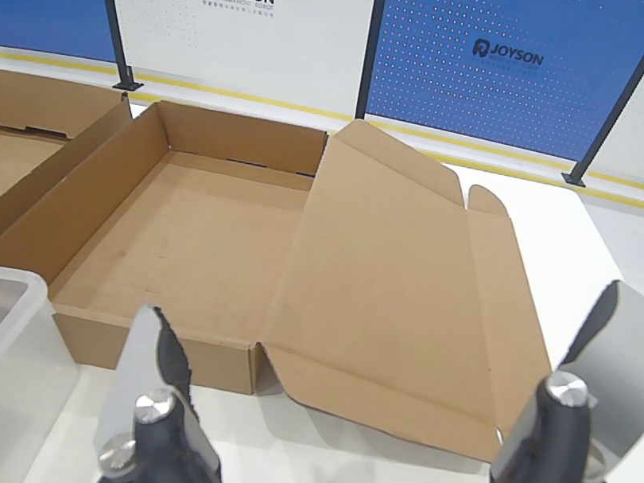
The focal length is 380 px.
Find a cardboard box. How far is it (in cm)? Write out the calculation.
Pixel: (383, 295)
Edge pixels: (41, 198), (535, 318)
Apparent size = sqrt((535 - 41)**2 + (318 - 198)**2) = 508 px
Physical size ~ 48.1 cm
Depth = focal length * physical size / apparent size = 380 * 48.1 / 508 = 36.0 cm
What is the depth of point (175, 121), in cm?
46.4
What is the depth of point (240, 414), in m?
0.285
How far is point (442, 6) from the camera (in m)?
1.896
